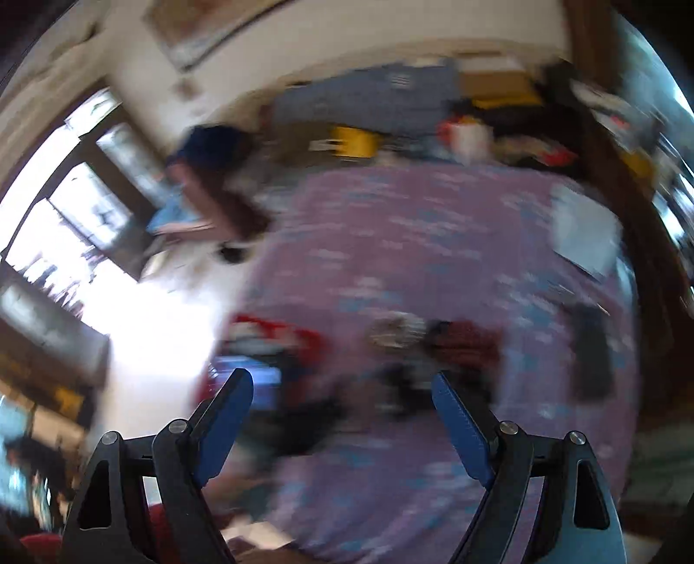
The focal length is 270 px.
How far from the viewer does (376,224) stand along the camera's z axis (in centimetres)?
58.9

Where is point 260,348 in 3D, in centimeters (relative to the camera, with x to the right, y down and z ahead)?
(-7.0, 4.2, 22.0)

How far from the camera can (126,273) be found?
8.885ft

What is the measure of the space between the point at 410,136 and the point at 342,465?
1627 mm

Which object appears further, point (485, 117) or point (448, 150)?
point (448, 150)

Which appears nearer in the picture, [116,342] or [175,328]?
[175,328]

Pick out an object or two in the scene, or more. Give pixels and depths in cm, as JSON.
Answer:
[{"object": "tray", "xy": [299, 339], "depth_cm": 47.2}]

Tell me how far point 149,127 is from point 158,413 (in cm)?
350.3

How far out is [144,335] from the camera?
83.93 inches

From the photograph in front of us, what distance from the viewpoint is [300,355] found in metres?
0.464

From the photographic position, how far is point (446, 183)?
0.575 metres

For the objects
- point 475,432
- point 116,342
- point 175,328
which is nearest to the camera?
point 475,432

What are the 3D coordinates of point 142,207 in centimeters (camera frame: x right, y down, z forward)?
(-269.1, -123.9, 269.3)

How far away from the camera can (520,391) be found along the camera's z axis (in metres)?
0.316

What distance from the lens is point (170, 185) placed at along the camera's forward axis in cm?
297.1

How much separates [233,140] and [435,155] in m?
1.438

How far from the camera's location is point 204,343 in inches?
68.29

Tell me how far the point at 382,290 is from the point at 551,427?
0.386 metres
